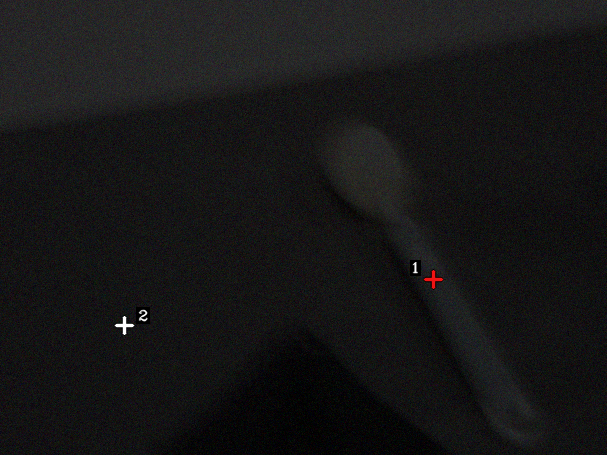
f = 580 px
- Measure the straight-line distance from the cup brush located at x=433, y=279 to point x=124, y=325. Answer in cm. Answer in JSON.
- {"result_cm": 18.7}
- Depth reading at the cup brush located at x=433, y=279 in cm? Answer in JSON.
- {"result_cm": 32.9}
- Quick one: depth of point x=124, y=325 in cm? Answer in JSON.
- {"result_cm": 35.4}
